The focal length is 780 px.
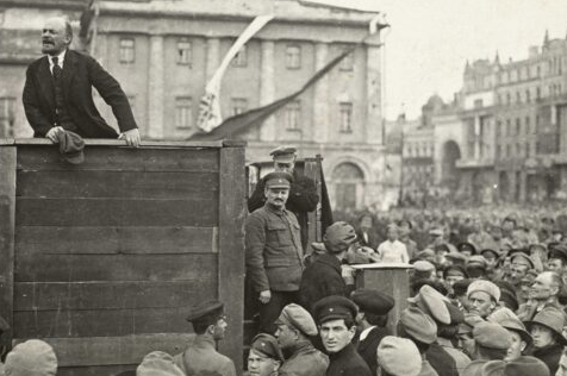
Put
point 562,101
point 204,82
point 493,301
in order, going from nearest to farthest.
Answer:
point 493,301 → point 204,82 → point 562,101

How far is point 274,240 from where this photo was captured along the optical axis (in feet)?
21.8

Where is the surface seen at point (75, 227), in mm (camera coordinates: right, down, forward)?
(-1358, 261, 5059)

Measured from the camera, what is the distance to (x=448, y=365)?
5.48 metres

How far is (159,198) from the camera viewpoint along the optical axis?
5.22 meters

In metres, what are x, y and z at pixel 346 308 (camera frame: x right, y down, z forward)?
(0.41, 0.79, 5.15)

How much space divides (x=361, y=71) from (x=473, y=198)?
3319 cm

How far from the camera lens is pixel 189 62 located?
4269 centimetres

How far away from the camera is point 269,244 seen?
261 inches

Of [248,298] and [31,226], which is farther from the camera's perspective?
[248,298]

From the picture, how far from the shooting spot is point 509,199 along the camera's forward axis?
70993mm

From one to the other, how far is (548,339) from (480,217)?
26.3 metres

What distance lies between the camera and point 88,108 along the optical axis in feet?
19.0

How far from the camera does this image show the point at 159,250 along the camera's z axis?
204 inches

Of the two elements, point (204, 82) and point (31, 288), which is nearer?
point (31, 288)

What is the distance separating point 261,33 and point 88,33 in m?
9.54

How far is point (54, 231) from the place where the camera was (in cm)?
503

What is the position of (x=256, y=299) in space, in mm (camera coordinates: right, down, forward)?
(-234, 967, 6793)

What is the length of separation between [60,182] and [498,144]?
78163 mm

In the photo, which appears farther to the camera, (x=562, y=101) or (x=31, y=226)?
(x=562, y=101)

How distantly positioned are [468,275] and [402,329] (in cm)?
507

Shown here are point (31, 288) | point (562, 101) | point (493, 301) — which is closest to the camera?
point (31, 288)

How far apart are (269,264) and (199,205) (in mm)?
1509
